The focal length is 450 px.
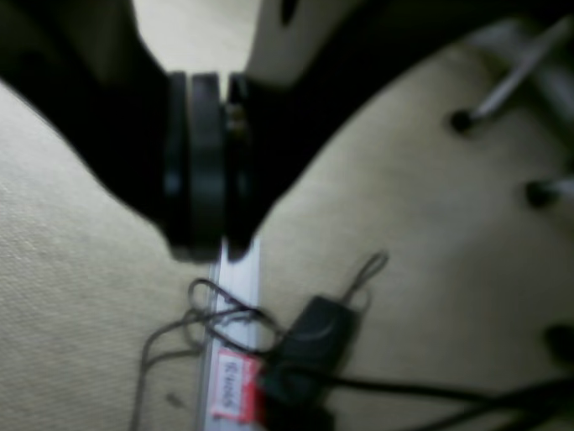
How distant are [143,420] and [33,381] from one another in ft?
0.444

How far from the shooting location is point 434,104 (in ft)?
4.609

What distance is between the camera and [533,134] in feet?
5.074

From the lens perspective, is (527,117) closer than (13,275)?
No

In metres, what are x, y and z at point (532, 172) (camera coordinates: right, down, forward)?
(0.658, -0.123, 1.404)

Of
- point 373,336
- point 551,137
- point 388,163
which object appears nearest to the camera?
point 373,336

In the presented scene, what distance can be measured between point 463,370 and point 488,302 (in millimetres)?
188

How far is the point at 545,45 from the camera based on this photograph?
147.5 cm

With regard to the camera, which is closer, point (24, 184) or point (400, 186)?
point (24, 184)

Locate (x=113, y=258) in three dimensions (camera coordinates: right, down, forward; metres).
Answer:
(-0.245, 0.064, 0.621)

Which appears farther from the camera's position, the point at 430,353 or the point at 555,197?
the point at 555,197

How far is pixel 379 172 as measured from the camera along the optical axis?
1.100 m

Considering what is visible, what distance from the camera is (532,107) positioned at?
1672 mm

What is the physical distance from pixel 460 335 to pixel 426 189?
353mm

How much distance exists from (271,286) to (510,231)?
0.679 m

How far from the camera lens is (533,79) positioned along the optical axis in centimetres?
163.8

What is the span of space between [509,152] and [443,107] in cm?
21.3

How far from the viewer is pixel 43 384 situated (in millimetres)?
493

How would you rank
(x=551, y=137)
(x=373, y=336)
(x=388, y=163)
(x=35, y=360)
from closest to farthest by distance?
1. (x=35, y=360)
2. (x=373, y=336)
3. (x=388, y=163)
4. (x=551, y=137)

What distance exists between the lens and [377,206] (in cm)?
102.4

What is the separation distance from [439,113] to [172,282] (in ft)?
3.350

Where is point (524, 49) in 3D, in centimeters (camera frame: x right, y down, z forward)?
(69.4, -49.6, 149.5)

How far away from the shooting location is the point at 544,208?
131.1cm
